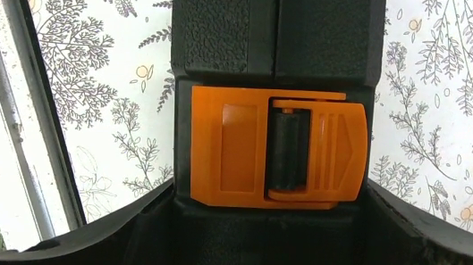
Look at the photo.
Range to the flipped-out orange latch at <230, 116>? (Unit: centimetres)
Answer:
I'd say 10.6 centimetres.
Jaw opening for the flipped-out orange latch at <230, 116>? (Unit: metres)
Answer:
Roughly 0.037 metres.
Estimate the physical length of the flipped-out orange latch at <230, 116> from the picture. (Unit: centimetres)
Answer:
around 5.4 centimetres
